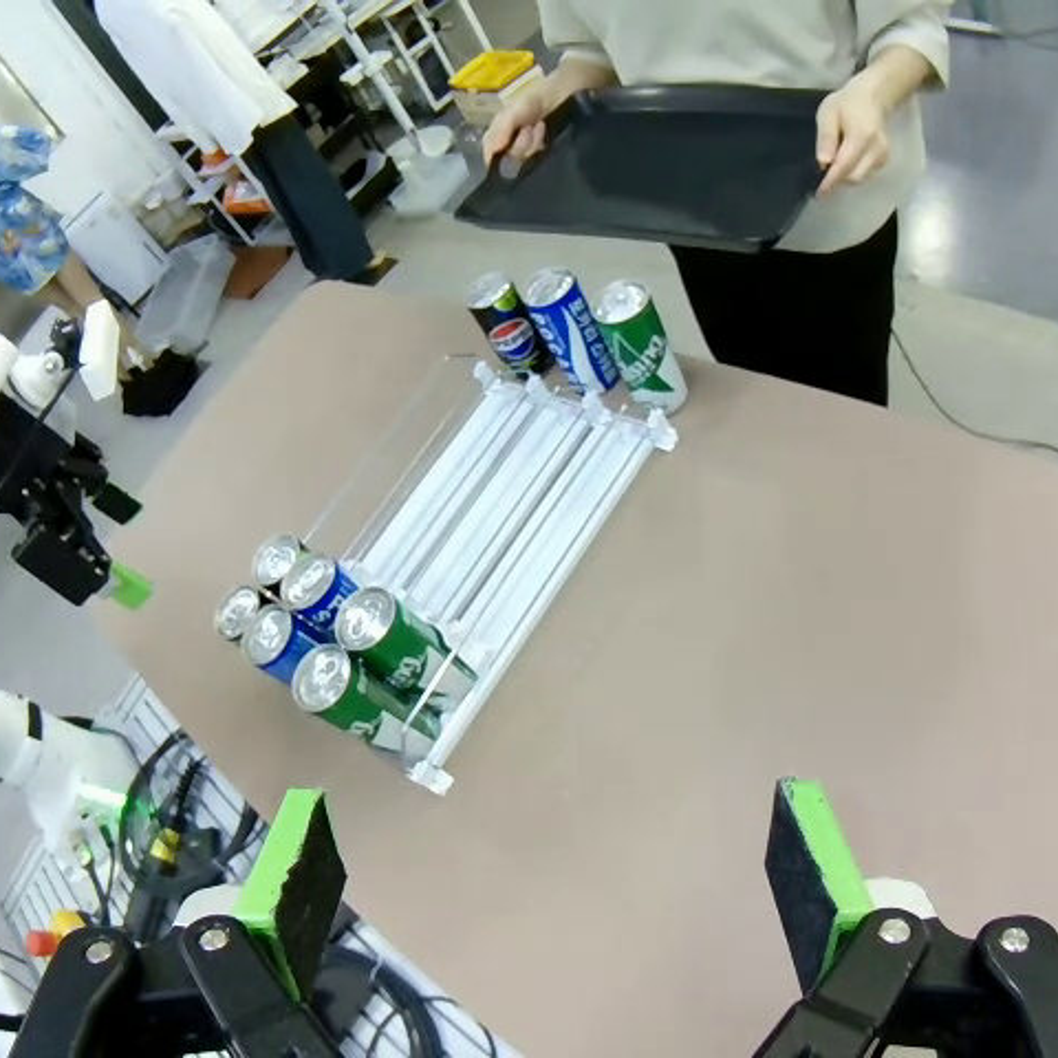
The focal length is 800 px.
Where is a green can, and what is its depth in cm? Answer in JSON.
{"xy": [633, 344], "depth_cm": 66.9}
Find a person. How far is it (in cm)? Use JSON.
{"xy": [737, 40], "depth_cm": 68.1}
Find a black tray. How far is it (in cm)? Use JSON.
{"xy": [657, 166], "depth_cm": 74.9}
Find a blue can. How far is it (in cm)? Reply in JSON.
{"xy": [569, 325], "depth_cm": 71.0}
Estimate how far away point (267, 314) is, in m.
3.016
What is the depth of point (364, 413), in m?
0.926
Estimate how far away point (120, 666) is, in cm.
232.4
